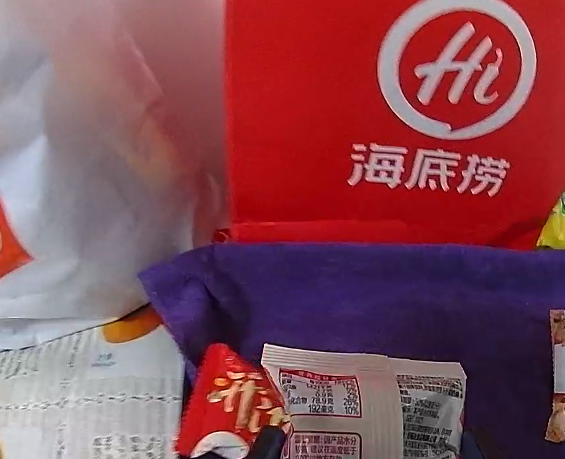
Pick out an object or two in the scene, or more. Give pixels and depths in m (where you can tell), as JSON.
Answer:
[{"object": "fruit-printed cover", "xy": [14, 436]}, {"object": "red paper bag", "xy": [440, 70], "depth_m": 0.182}]

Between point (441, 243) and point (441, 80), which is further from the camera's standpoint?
point (441, 243)

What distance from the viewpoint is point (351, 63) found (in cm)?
18.2

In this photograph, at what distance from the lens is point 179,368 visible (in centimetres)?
22.0

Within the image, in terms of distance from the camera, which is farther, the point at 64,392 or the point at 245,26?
the point at 64,392

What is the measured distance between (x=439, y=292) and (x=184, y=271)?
0.533ft

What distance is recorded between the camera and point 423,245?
0.25 m

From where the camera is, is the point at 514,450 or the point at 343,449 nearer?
the point at 343,449

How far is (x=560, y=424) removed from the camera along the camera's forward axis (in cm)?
17.4

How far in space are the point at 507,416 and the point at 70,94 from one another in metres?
0.28

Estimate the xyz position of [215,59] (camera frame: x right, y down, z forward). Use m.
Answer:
(-0.052, -0.123, 0.275)

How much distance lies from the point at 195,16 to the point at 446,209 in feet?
0.70

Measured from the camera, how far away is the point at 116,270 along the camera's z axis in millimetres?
215

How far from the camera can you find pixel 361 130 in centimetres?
20.7

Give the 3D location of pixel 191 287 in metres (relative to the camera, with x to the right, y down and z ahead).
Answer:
(-0.051, 0.030, 0.220)

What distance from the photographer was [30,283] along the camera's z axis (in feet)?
0.62

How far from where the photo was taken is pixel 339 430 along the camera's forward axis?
0.09 m

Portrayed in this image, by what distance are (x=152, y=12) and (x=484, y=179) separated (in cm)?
24.6
